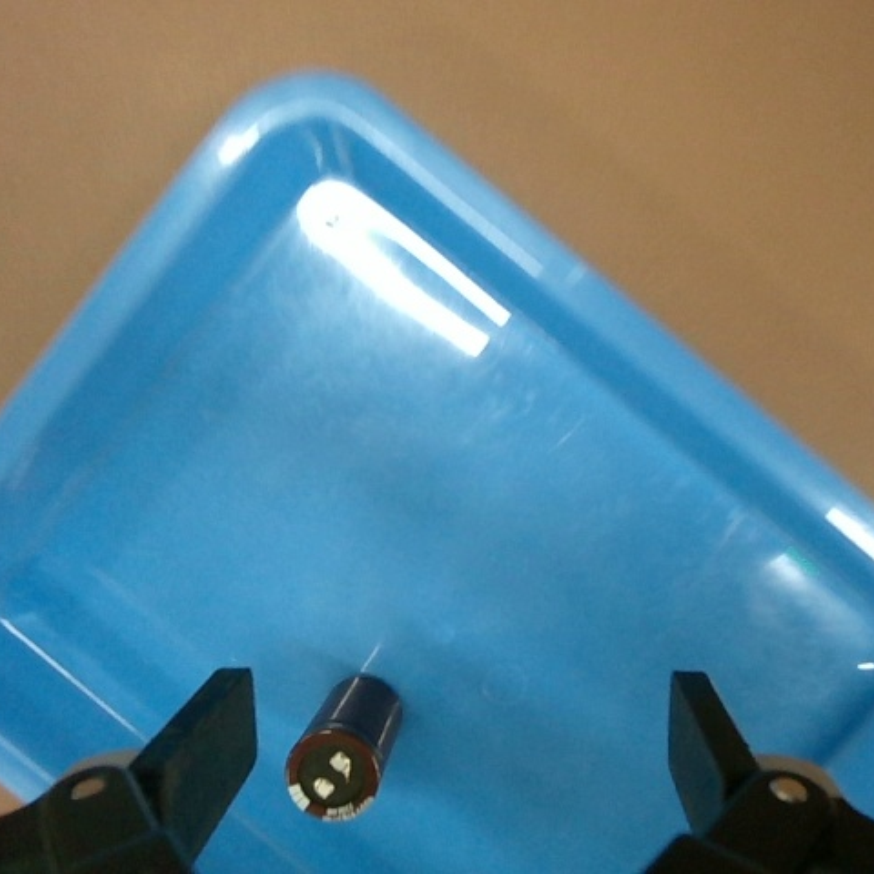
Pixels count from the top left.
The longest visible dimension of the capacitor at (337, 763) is 53 millimeters.
